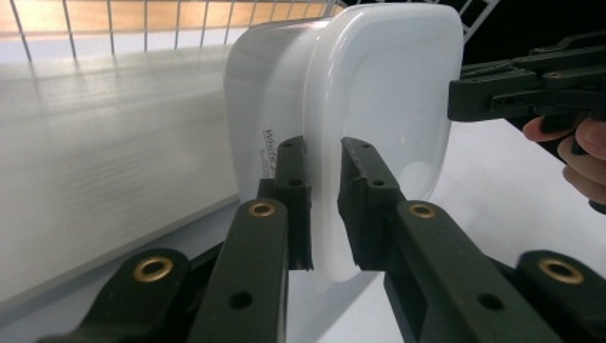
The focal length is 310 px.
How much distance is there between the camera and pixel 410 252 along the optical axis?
6.6cm

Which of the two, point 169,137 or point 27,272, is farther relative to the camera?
point 169,137

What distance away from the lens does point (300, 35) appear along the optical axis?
0.122 metres

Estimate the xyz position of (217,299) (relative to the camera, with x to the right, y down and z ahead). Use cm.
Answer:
(-1.4, 2.1, 5.0)

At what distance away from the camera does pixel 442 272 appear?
56 mm

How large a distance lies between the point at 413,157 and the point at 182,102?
0.168m

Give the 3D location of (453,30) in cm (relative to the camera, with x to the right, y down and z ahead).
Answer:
(7.6, -7.2, 15.7)

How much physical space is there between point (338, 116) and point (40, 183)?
15.6cm

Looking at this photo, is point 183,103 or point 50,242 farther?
point 183,103

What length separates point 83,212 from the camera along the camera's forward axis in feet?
0.510

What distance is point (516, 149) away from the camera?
42.1cm

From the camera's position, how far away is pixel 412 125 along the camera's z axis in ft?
0.562

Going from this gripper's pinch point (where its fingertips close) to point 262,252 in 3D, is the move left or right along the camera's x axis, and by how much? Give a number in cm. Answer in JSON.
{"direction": "left", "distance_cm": 1.8}

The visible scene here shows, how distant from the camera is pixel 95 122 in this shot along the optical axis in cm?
19.2

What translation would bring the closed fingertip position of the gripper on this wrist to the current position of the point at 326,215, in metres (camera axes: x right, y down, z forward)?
(-0.001, 0.015, 0.010)

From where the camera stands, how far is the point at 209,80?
257 millimetres

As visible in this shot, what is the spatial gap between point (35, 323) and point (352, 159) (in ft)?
0.503

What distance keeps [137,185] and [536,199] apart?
1.338 feet

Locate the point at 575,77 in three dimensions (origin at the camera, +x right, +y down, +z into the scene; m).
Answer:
(0.132, -0.046, 0.149)

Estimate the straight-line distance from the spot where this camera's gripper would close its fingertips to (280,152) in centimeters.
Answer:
2.2

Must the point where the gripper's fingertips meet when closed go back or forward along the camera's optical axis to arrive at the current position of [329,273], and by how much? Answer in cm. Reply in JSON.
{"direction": "forward", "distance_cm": 2.2}

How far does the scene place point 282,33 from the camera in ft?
0.428

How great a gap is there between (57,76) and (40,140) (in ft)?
0.195

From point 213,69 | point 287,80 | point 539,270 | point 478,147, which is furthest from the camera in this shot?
point 478,147

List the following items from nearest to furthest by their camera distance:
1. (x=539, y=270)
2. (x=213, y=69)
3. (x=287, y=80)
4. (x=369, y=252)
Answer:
(x=539, y=270), (x=369, y=252), (x=287, y=80), (x=213, y=69)

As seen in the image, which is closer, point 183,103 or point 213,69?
point 183,103

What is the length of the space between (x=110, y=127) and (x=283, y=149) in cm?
14.7
